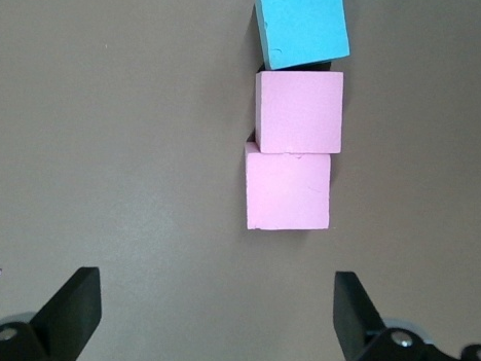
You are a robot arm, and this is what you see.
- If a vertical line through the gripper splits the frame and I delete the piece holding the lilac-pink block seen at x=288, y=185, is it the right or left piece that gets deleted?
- right
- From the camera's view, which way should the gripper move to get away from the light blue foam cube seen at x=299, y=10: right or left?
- left
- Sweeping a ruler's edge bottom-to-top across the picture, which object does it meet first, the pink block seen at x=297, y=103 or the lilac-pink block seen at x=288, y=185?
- the lilac-pink block
